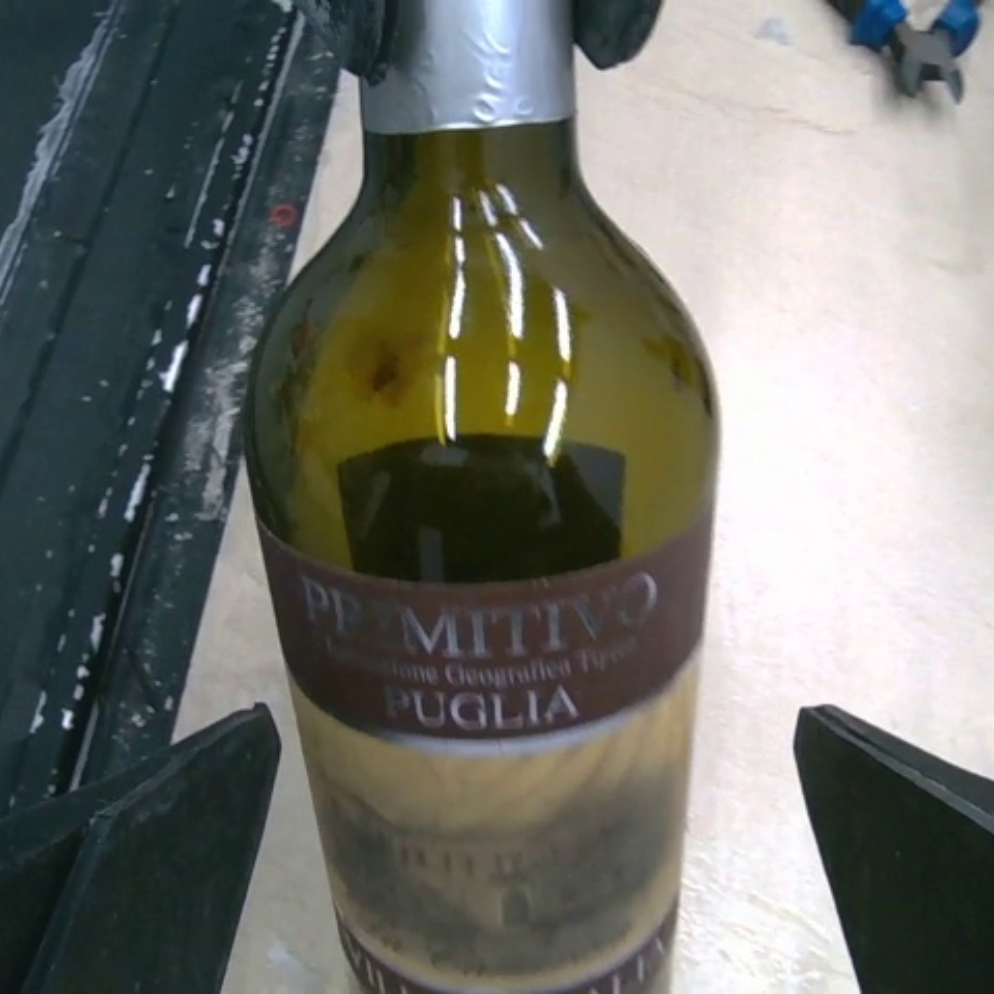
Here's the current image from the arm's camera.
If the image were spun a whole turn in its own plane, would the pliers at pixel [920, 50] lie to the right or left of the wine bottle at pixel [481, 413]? right
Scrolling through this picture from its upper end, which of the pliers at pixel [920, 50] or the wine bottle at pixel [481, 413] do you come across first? the pliers
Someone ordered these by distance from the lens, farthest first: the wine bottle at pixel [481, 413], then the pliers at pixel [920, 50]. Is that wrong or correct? wrong
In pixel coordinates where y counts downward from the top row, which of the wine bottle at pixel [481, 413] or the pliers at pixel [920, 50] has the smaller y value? the pliers
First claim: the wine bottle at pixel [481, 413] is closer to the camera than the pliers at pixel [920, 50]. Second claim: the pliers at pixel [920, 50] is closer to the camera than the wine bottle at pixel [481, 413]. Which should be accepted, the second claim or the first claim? the first claim
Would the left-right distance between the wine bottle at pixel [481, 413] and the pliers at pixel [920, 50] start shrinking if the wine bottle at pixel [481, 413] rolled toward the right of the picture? yes
